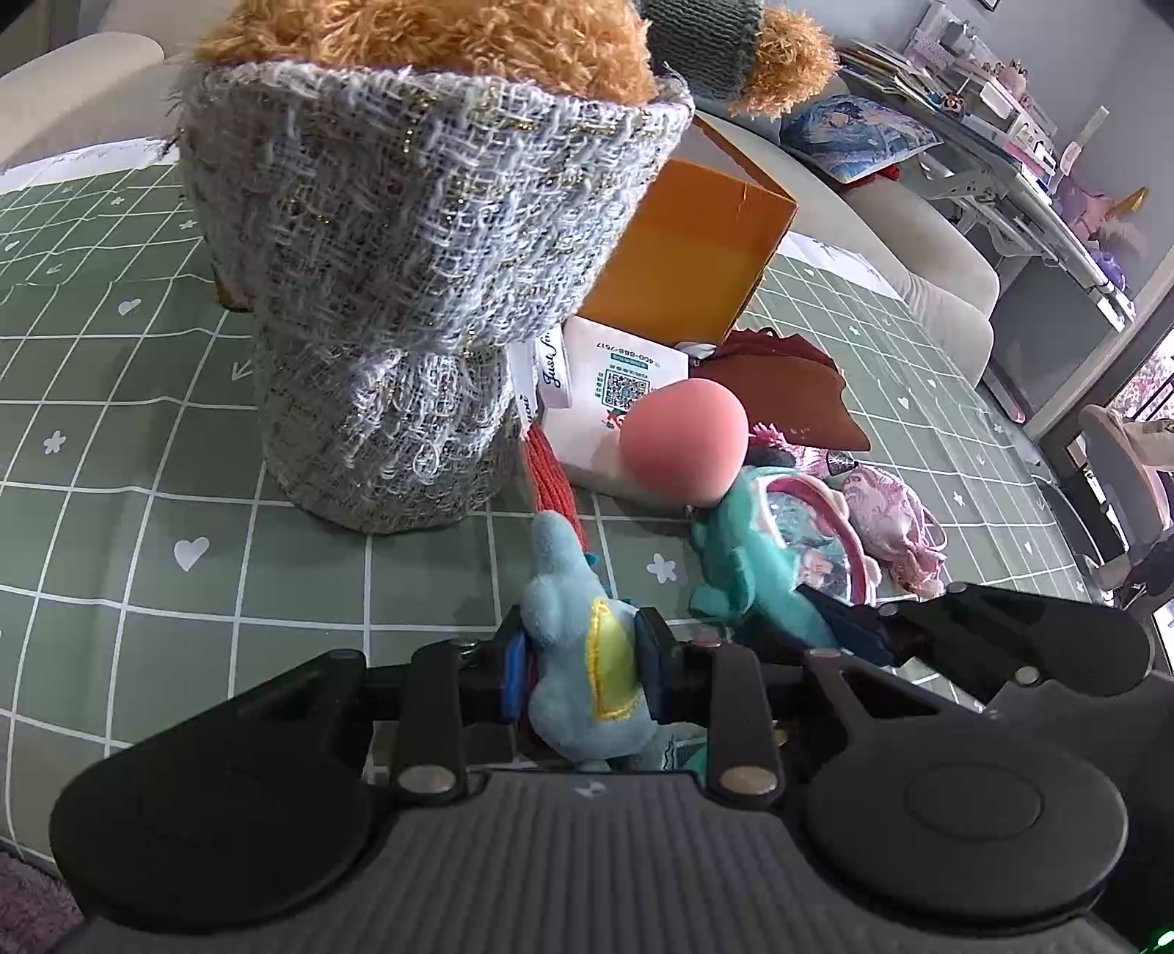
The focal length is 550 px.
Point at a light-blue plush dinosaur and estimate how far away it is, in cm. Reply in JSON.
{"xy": [588, 710], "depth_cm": 11.6}
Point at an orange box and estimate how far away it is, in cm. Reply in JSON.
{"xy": [682, 273], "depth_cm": 27.0}
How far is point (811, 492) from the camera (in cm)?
25.1
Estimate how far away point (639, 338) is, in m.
0.285
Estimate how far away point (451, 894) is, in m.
0.041
